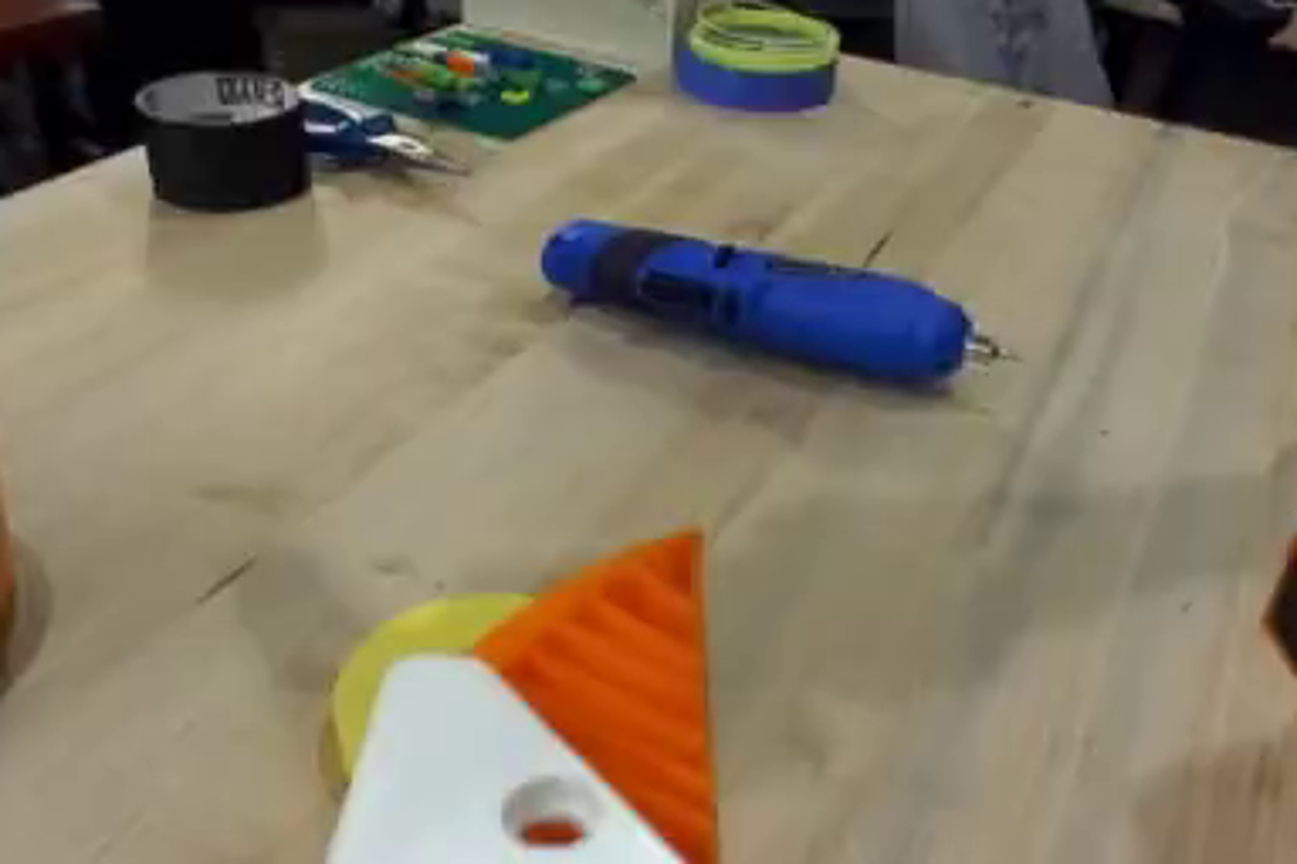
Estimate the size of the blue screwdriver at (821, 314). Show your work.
Real size ≈ 22.9 cm
Edges: (542, 259), (1003, 351)
Size in the image = √((1003 − 542)² + (351 − 259)²) = 470 px
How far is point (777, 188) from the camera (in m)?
0.751
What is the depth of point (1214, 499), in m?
0.513
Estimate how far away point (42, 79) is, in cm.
157.6
